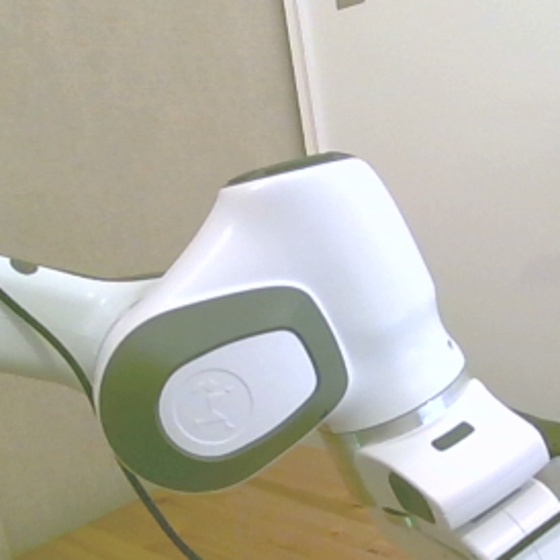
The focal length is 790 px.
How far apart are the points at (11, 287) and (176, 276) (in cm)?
11.7
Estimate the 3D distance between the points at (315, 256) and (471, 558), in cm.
17.0
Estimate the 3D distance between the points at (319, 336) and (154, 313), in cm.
7.3
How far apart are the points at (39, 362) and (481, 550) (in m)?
0.257
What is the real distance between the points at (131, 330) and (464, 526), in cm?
17.0
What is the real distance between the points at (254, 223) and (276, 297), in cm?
3.7
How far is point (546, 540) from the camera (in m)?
0.361
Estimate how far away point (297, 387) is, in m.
0.350
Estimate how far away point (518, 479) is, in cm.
36.1
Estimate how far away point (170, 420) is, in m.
0.337
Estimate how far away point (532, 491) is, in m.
0.371
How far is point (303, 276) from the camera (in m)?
0.362
